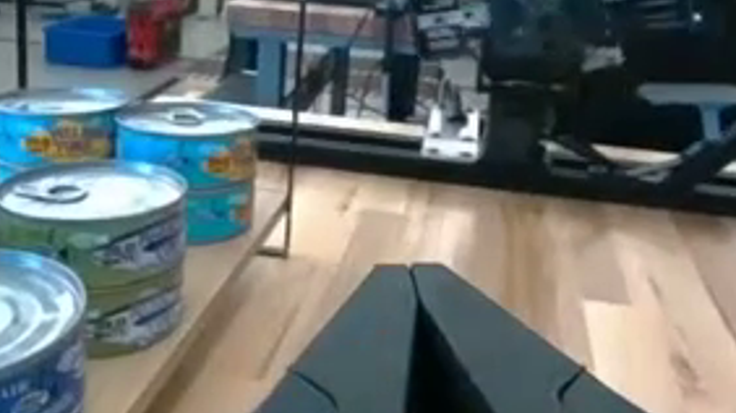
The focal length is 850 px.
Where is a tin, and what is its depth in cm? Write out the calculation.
Position in the image: (92, 215)
Edges: (1, 226), (184, 226)
Span in pixels = 184 − 1 = 183 px
Physical span ≈ 7.7 cm
Depth = focal length × physical span ÷ span in pixels = 850 × 7.7 ÷ 183 = 35.8 cm
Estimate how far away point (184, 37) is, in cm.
465.3
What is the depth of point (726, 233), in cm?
68.5
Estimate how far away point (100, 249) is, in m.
0.36
